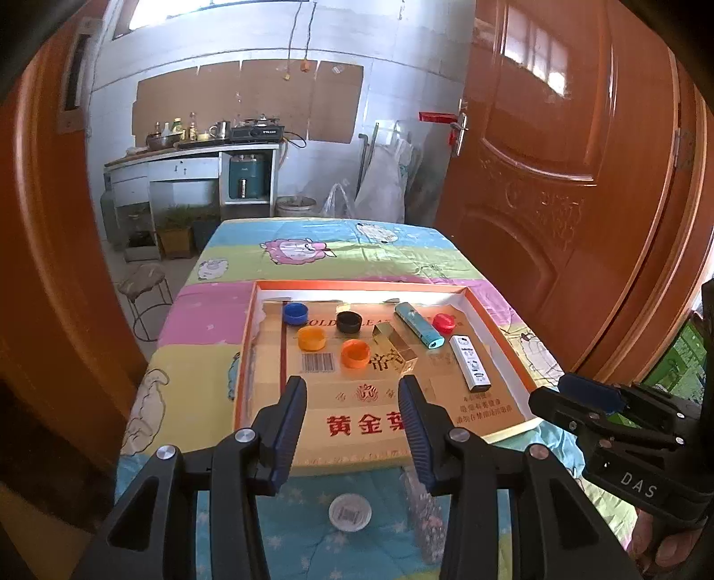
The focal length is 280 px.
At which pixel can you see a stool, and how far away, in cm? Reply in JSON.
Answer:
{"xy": [147, 290], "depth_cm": 92.4}

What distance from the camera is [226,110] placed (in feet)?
4.679

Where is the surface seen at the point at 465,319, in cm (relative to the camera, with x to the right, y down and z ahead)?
(15.9, 1.0, 37.3)

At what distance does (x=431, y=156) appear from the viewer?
4.839ft

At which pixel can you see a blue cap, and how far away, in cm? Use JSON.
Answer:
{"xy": [294, 312], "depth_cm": 32.1}

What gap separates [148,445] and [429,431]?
0.236m

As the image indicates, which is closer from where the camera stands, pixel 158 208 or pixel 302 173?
pixel 158 208

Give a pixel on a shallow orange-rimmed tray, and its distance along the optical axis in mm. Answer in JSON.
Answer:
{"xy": [357, 285], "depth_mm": 357}

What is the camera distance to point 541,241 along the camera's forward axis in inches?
23.29

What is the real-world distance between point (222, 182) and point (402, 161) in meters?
1.065

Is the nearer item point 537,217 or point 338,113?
point 537,217

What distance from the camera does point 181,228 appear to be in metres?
1.489

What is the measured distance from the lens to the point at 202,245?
5.289 feet

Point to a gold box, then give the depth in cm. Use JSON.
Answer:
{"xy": [395, 352], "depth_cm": 28.8}

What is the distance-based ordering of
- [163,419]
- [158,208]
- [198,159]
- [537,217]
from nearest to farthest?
[163,419], [537,217], [198,159], [158,208]

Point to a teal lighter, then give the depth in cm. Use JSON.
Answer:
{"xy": [419, 324], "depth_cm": 33.2}

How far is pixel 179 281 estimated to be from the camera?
140.2cm

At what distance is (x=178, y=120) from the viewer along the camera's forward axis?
1331 millimetres

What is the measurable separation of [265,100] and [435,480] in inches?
86.56

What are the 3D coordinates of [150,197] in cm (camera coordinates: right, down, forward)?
(-131.1, -73.7, 128.4)

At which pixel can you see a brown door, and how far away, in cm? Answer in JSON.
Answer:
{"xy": [557, 178], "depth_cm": 49.6}

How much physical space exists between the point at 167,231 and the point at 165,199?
0.849 feet

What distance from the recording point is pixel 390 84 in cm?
152.8
